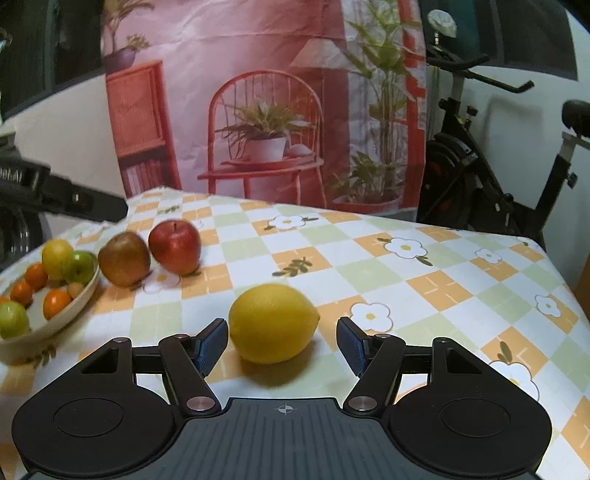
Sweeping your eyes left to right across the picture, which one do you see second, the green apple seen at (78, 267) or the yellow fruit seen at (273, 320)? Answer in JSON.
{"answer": "the yellow fruit"}

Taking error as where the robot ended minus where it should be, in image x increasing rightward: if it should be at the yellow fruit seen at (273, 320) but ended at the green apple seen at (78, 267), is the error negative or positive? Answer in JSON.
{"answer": "negative"}

